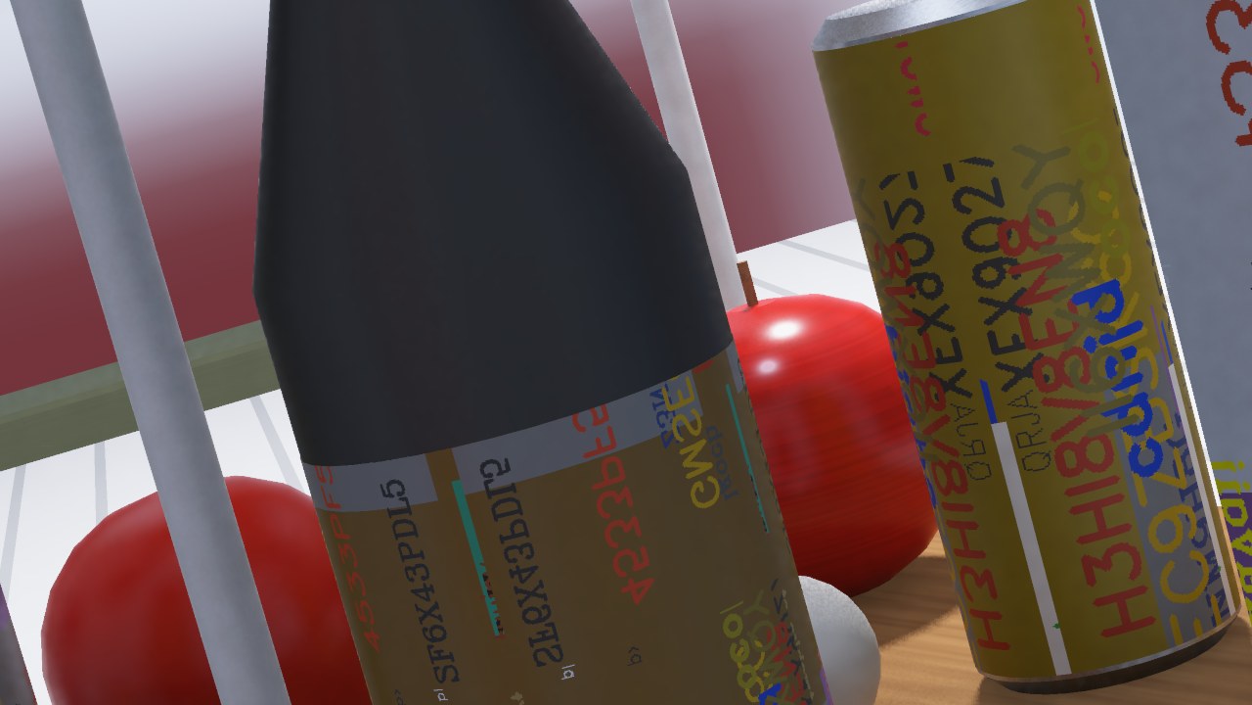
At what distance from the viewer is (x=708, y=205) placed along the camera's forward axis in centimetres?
87.8

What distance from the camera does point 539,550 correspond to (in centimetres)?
40.3

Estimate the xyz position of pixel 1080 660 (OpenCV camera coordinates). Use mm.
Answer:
(85, 58, 603)

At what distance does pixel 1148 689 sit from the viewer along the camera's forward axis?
598 mm

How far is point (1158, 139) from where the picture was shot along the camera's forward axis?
505mm

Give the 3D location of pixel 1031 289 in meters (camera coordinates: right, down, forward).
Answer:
(0.075, -0.012, 0.591)

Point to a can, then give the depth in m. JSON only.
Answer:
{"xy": [1029, 337], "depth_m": 0.593}

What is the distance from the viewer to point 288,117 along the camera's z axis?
1.348 feet

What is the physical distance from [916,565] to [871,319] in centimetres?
6.4

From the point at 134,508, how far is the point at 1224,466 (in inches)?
10.44

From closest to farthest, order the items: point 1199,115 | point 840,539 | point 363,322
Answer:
point 363,322 < point 1199,115 < point 840,539

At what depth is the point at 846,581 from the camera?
2.330 feet

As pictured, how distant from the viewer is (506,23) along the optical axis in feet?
1.334

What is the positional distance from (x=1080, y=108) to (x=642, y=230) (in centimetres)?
20.5

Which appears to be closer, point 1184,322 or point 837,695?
point 1184,322

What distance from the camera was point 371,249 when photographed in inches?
15.77

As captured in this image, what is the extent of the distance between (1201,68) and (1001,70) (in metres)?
0.094
